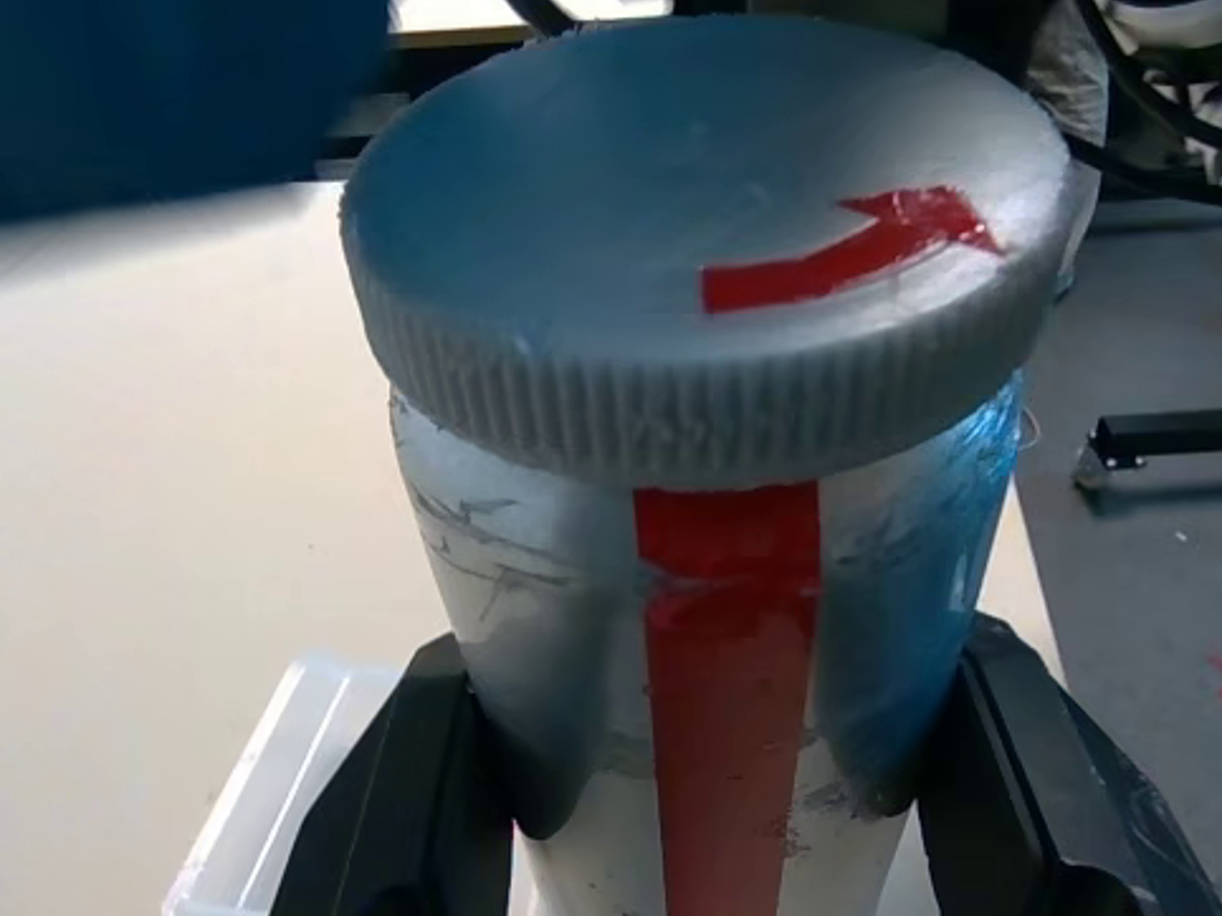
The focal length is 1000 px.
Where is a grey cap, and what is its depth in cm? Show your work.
Location: (724, 249)
Edge pixels: (349, 265), (1064, 239)
Size in the image = sqrt((1064 - 349)^2 + (265 - 239)^2) = 715 px
Actual size: about 4.7 cm
Depth = focal length * actual size / size in the image = 1000 * 4.7 / 715 = 6.6 cm
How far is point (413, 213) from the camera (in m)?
0.067
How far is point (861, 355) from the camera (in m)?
0.057
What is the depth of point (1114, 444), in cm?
127.4
